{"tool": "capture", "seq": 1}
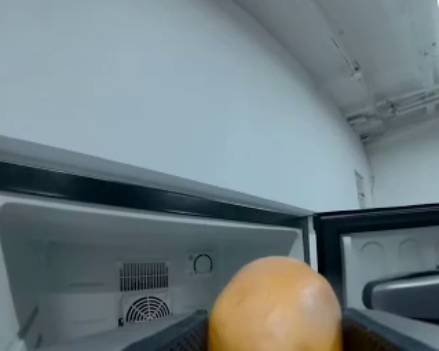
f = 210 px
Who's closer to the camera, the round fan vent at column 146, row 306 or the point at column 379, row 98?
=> The round fan vent at column 146, row 306, it seems.
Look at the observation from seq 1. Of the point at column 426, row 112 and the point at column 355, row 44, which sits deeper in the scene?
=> It's the point at column 426, row 112.
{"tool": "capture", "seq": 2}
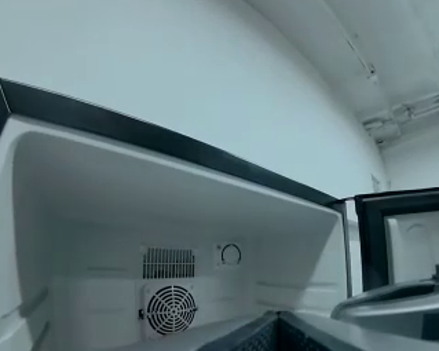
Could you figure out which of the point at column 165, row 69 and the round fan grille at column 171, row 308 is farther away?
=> The point at column 165, row 69.
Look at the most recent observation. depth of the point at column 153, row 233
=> Its depth is about 0.33m.
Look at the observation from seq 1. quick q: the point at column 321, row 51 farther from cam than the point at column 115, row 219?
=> Yes
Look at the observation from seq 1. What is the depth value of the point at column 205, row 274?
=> The depth is 0.42m.
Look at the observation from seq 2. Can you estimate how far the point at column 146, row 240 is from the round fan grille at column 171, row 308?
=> ~0.12m
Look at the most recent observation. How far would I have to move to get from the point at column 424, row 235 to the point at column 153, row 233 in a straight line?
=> approx 0.42m
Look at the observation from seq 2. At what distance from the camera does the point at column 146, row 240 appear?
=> Looks like 0.32m.
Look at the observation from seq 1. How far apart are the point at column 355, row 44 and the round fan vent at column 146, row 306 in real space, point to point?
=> Looks like 3.08m.
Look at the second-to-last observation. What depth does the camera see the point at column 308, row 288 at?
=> Roughly 0.09m from the viewpoint.
